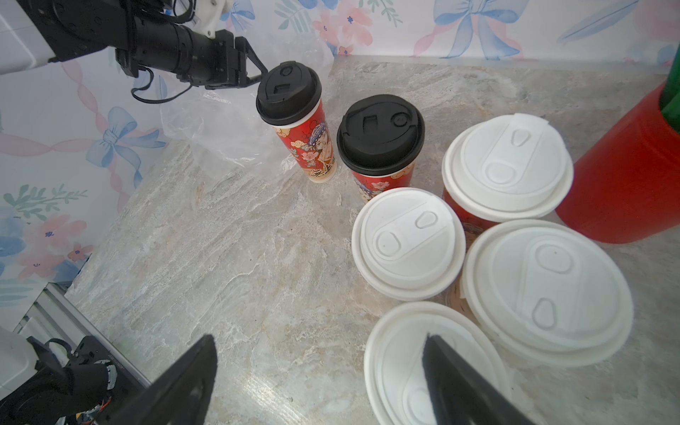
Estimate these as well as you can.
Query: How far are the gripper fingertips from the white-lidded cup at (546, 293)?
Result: 150 millimeters
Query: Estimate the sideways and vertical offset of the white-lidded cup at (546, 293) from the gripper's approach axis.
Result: 139 millimeters right and 22 millimeters down
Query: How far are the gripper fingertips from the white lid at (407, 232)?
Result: 120 millimeters
